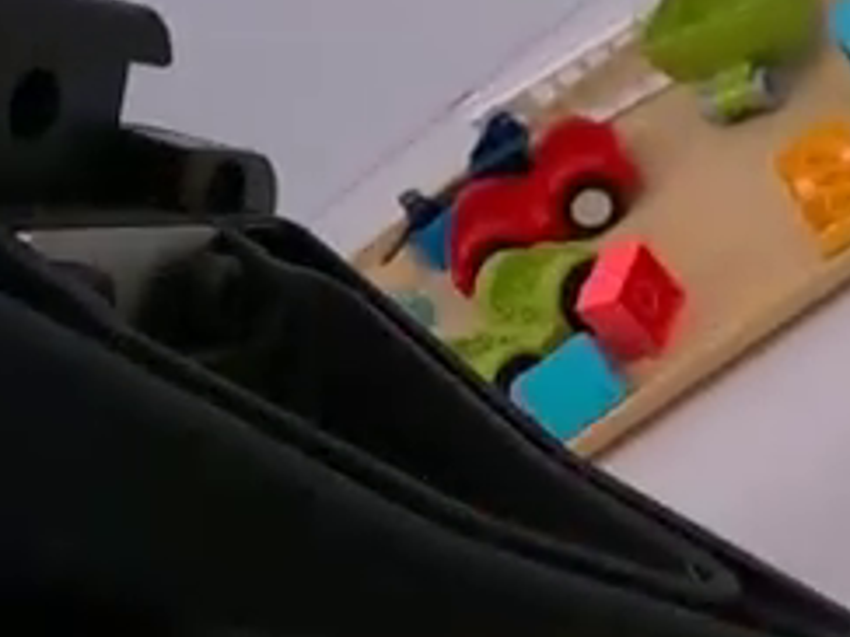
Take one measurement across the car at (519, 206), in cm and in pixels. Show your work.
Actual span ≈ 8.9 cm
Edges: (449, 242), (627, 153)
Span in the image = √((627 - 449)² + (242 - 153)²) = 199 px
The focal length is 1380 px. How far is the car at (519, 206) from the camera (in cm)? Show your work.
Distance from the camera = focal length × actual span / span in the image = 1380 × 8.9 / 199 = 61.7 cm
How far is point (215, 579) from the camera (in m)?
0.092
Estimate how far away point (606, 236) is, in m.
0.597
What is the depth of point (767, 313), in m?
0.474
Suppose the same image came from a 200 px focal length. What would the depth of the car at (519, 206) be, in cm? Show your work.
Distance from the camera = focal length × actual span / span in the image = 200 × 8.9 / 199 = 8.9 cm
